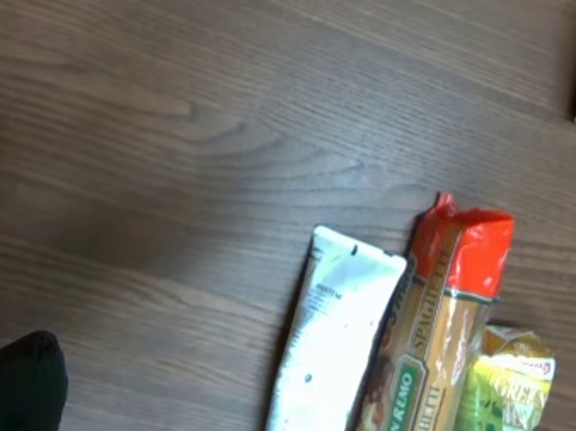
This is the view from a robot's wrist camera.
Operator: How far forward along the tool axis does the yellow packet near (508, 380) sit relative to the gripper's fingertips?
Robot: 23.1 cm
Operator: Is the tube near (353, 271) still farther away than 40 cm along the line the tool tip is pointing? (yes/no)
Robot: no
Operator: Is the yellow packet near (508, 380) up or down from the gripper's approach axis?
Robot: down
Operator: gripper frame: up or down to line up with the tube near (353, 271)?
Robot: down
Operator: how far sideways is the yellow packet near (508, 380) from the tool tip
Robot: 12.1 cm right
